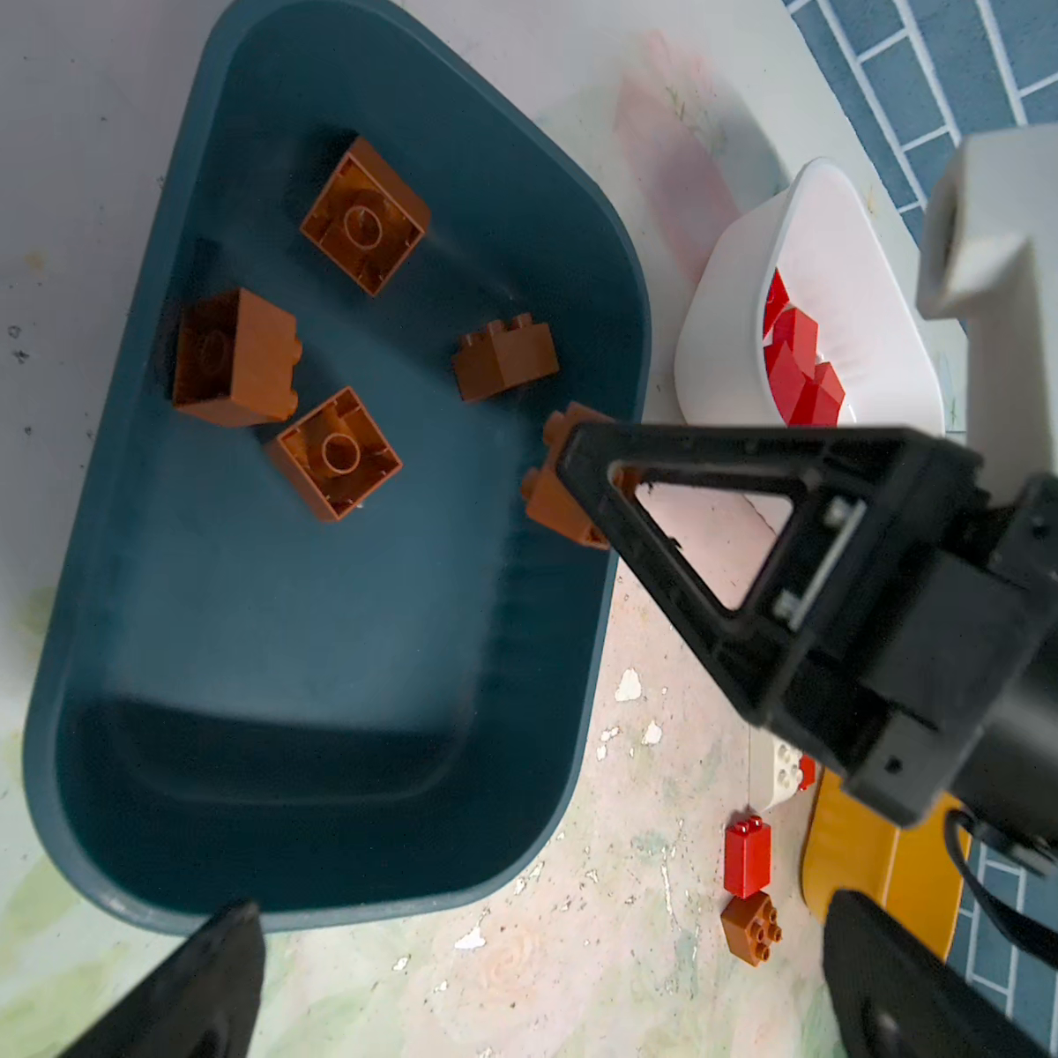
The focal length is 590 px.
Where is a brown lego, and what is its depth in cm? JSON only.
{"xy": [367, 222], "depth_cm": 21.4}
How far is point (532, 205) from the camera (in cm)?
22.6
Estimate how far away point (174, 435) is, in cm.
19.4
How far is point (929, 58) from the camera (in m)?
0.454
